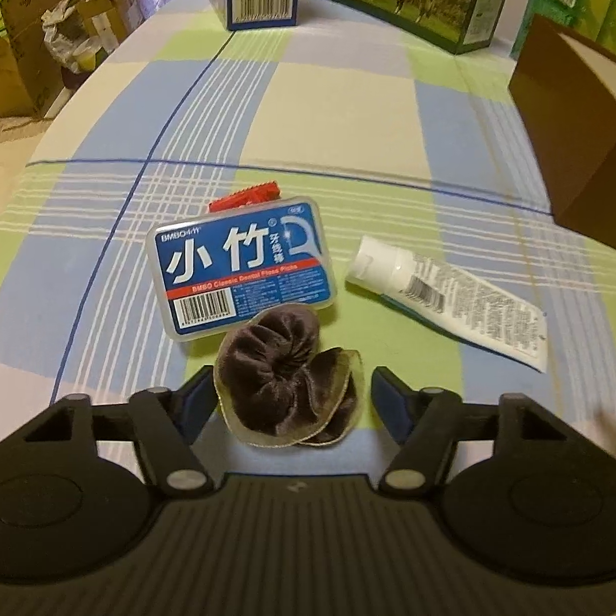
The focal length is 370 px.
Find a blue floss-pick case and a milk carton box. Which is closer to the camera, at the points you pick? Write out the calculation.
Blue floss-pick case: pixel (241, 270), depth ≈ 16.9 cm
Milk carton box: pixel (406, 2), depth ≈ 39.7 cm
Depths: 16.9 < 39.7
Closer: blue floss-pick case
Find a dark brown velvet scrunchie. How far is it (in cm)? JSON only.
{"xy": [288, 374], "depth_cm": 14.8}
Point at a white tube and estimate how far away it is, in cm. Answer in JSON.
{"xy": [451, 300], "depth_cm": 19.8}
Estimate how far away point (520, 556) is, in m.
0.036
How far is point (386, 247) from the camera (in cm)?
19.7
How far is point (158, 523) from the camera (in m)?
0.048
